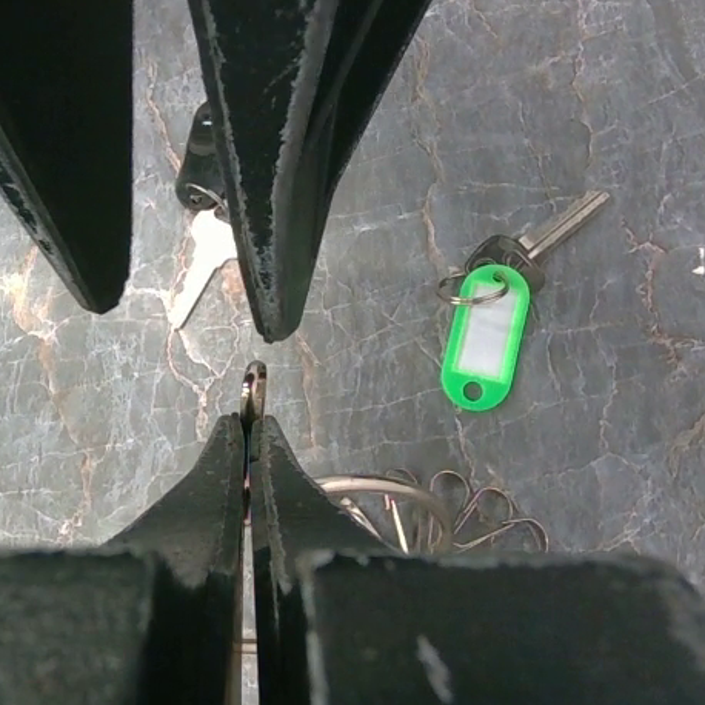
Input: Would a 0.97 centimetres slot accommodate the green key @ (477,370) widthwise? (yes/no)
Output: no
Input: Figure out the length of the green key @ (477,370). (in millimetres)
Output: 48 millimetres
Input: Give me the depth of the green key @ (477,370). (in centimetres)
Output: 21.4 centimetres
